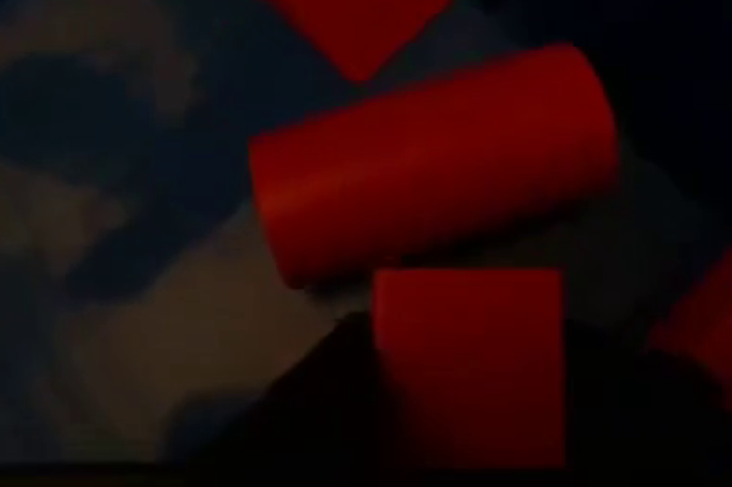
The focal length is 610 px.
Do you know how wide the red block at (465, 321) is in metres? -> ~0.027 metres.
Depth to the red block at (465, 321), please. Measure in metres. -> ~0.091 metres.
